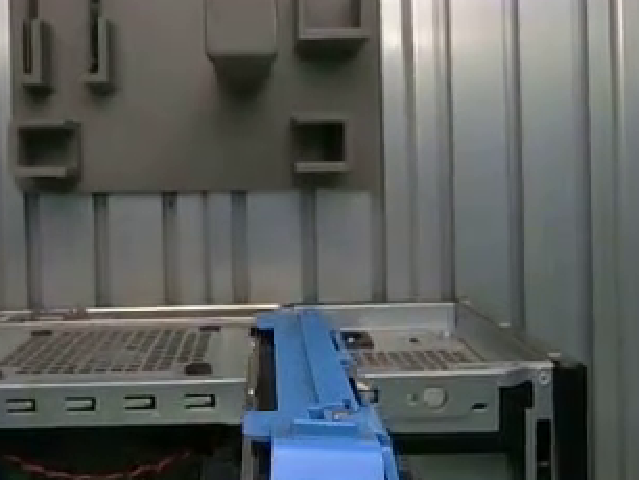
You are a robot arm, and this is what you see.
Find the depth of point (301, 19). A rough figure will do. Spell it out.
four hundred twenty-three millimetres
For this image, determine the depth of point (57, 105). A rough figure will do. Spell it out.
four hundred fifty millimetres
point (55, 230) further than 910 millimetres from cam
nope
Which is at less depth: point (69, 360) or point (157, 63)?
point (69, 360)
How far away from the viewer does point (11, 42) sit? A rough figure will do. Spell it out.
four hundred forty-four millimetres
